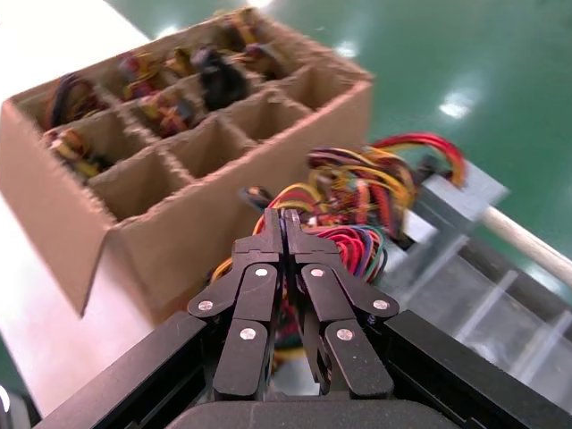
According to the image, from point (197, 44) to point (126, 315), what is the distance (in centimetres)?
44.0

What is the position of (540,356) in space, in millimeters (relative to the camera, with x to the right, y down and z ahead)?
(331, 185, 531)

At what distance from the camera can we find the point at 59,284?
17.06 inches

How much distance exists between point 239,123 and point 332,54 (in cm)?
17.5

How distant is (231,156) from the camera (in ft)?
1.650

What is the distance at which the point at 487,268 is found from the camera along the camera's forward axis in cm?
61.4

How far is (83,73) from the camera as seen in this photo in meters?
0.488

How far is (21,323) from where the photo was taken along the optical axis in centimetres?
57.5

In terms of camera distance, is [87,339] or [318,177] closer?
[318,177]

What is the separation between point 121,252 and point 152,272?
1.80 inches

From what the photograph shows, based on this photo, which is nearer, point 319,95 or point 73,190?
point 73,190

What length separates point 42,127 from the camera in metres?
0.467

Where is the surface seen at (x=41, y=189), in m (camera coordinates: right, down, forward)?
(-0.279, -0.029, 0.422)

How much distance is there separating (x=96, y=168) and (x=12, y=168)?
0.124 metres

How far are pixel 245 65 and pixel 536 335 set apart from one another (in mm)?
559

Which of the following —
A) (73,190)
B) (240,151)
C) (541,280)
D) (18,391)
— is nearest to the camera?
(73,190)

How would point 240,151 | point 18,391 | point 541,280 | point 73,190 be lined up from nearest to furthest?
1. point 73,190
2. point 240,151
3. point 541,280
4. point 18,391

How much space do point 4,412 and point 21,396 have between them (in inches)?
7.31

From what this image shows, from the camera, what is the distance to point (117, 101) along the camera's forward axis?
48.5 cm

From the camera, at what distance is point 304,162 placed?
0.499m

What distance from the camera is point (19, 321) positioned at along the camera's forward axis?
0.577 metres

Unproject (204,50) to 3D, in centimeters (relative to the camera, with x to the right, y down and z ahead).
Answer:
(-10.9, -21.7, 50.9)

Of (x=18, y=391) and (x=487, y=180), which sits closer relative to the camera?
(x=487, y=180)
